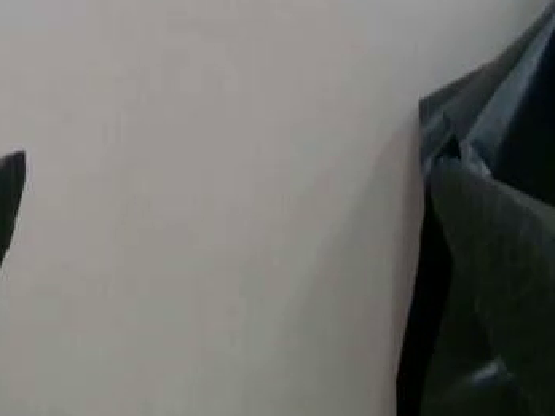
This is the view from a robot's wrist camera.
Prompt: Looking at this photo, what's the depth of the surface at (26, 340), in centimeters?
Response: 48.2 cm

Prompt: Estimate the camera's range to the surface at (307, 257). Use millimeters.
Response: 489 mm

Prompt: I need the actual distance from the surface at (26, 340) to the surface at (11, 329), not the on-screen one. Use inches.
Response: 0.6 in

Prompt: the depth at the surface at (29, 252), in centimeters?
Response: 46.6 cm

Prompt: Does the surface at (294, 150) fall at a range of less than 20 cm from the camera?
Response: No

